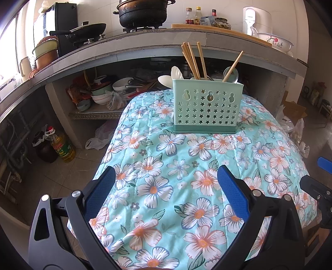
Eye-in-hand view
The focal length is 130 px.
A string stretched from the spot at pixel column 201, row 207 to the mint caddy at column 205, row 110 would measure 22.6 centimetres.
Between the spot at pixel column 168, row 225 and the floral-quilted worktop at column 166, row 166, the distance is 12.9 centimetres.
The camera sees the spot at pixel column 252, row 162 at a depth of 25.2 centimetres.
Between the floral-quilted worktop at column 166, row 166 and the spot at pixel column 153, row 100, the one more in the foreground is the floral-quilted worktop at column 166, row 166.
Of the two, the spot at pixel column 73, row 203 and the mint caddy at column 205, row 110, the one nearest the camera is the spot at pixel column 73, row 203.
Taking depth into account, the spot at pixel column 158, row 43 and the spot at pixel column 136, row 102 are 24.9 centimetres apart.
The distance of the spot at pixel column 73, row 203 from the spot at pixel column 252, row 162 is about 33.2 centimetres.
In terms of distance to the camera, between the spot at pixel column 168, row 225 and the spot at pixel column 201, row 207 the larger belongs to the spot at pixel column 201, row 207.
